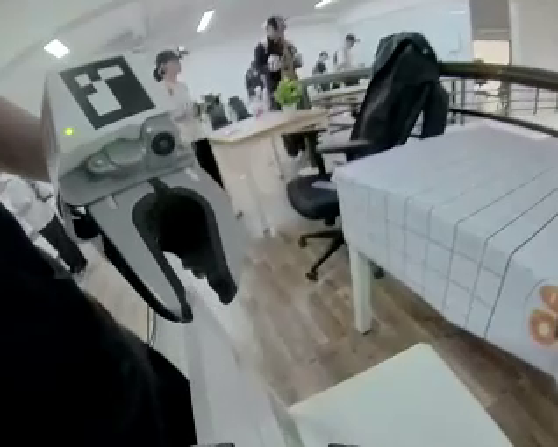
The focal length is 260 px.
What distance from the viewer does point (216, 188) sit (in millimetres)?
217

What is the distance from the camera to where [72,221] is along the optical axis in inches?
6.64

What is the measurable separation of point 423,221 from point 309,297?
116.8 centimetres

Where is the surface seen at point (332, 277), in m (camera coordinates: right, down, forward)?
(0.361, 0.354, 1.736)

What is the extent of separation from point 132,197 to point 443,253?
588 millimetres

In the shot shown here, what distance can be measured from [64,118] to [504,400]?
158.1cm

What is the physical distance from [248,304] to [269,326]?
0.273m

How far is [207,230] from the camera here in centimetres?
19.8

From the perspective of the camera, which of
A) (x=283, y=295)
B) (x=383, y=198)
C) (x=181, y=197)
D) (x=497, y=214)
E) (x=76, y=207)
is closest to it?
(x=76, y=207)

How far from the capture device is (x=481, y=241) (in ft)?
1.431

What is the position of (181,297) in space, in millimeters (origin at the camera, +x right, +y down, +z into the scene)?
(-62, 44, 156)

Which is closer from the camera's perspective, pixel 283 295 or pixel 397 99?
pixel 397 99

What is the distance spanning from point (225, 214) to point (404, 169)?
71.7 centimetres

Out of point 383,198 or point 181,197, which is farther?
point 383,198

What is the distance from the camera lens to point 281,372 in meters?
1.188

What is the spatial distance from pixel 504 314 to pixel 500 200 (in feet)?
0.900

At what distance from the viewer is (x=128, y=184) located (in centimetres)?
17.8

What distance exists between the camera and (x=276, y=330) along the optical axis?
1.445m

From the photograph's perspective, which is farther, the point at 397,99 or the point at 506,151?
the point at 397,99

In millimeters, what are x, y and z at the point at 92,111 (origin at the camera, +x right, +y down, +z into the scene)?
(-124, -84, 166)

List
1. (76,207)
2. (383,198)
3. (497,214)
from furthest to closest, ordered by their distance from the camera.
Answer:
(383,198) > (497,214) > (76,207)

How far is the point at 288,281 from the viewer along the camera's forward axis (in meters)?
1.807

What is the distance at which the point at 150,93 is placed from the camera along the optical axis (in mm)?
189
